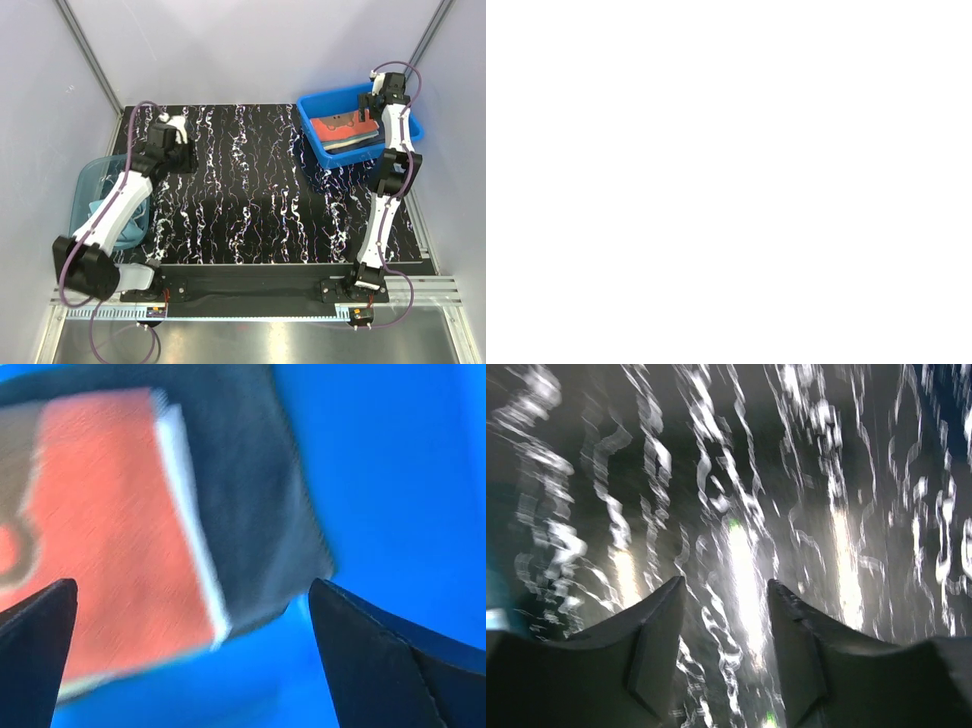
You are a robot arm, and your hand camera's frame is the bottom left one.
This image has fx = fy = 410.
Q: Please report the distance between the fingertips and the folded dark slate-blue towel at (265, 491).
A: 10.1 centimeters.
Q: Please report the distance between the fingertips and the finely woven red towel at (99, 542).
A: 5.8 centimeters.
